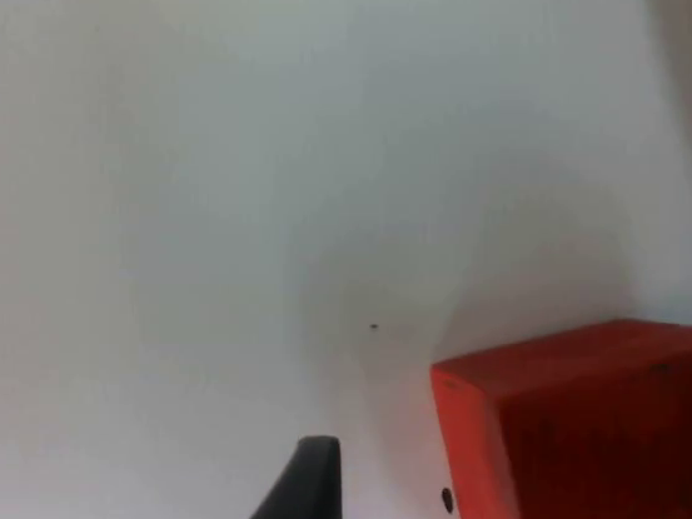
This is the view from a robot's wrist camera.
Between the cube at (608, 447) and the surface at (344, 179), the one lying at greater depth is the surface at (344, 179).
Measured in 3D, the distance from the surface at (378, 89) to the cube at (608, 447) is 4 in.
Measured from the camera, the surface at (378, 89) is 7 in away.
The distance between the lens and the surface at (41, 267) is 6 in.
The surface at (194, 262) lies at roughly 7 in from the camera.
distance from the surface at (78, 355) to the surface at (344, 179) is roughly 3 in
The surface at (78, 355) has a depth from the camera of 7 in.
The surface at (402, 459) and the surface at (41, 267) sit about 4 in from each other.
